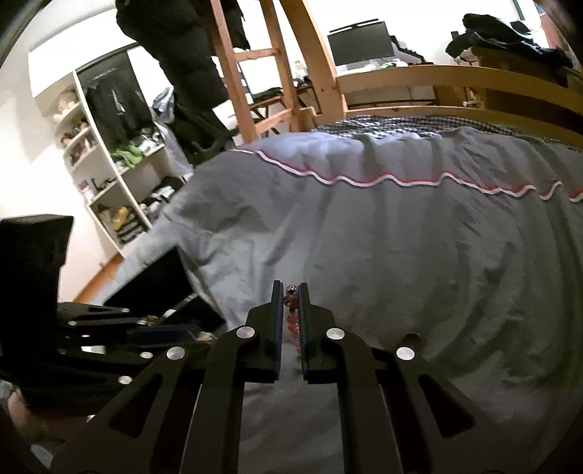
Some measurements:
Compare the depth of the point at 270,366 and the point at 465,348. Which is farther?
=> point at 465,348
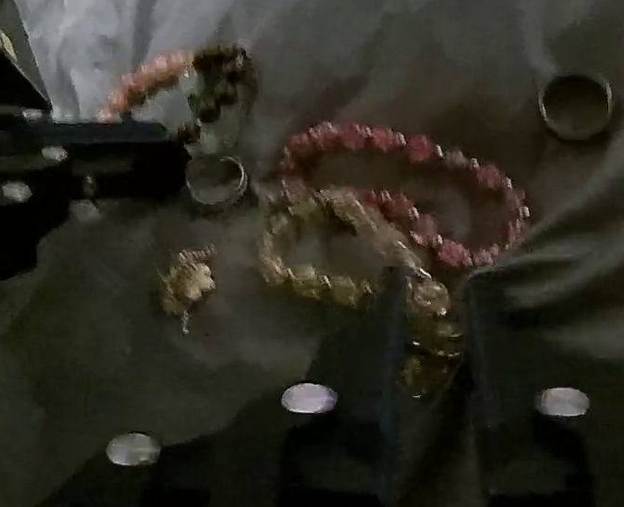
Compare the depth of the point at 473,94 and the point at 53,324. Which is farther?
=> point at 53,324
